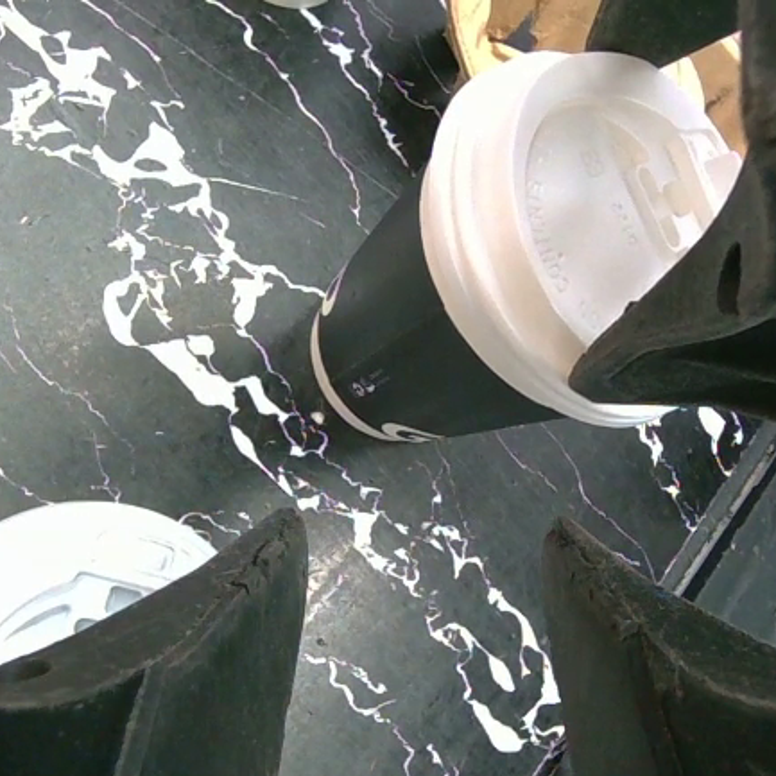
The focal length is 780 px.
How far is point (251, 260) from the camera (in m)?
0.255
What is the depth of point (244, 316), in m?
0.250
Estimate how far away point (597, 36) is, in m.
0.178
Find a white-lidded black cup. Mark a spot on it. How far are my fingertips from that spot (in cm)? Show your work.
Where the fingertips would meet: pixel (421, 530), depth ≈ 14.9 cm
White-lidded black cup: pixel (572, 189), depth ≈ 16.7 cm
Forward = object depth - fingertip depth = 16.7 - 14.9 = 1.8 cm
Right of the fingertips ≈ 3.2 cm
Down from the fingertips ≈ -7.1 cm
Straight-line distance = sqrt(forward^2 + right^2 + down^2) = sqrt(1.8^2 + 3.2^2 + (-7.1)^2) = 8.0 cm
